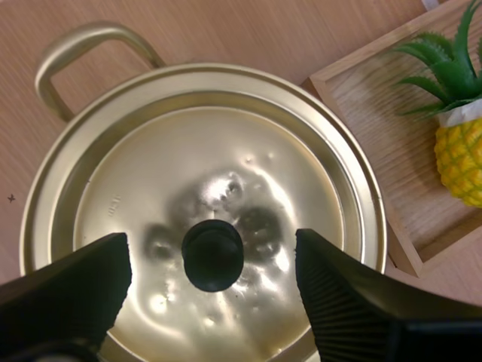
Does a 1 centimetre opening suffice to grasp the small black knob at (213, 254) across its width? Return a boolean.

False

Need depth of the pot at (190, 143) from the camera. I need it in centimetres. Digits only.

14.1

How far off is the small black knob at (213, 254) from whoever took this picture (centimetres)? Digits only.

11.3

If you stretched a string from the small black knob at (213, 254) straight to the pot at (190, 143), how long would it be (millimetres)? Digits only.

56

